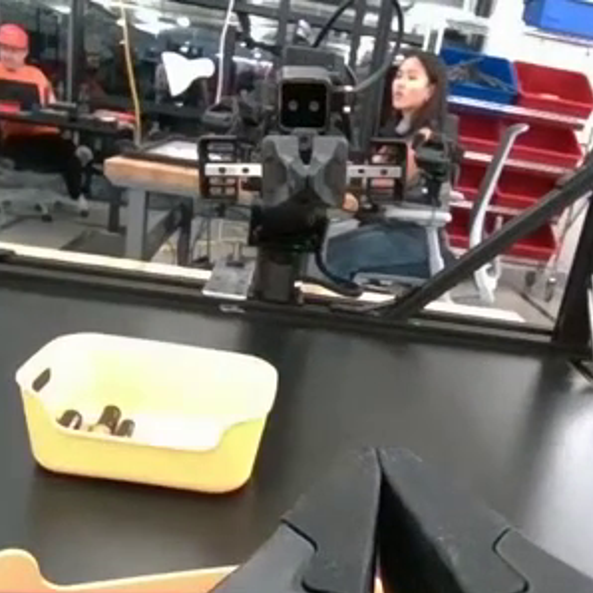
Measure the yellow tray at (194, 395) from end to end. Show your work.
True size: about 15.0 cm
Edges: (21, 396), (262, 427)
Size in the image = sqrt((262 - 21)^2 + (427 - 396)^2) = 243 px
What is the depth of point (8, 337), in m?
0.594
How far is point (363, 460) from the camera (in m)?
0.097
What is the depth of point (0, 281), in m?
0.740
